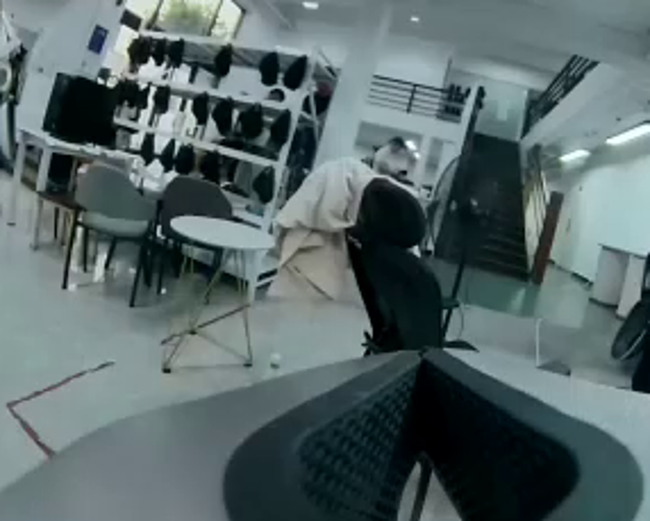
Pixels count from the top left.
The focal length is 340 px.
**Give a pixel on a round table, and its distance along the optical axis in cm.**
(x=223, y=240), 151 cm

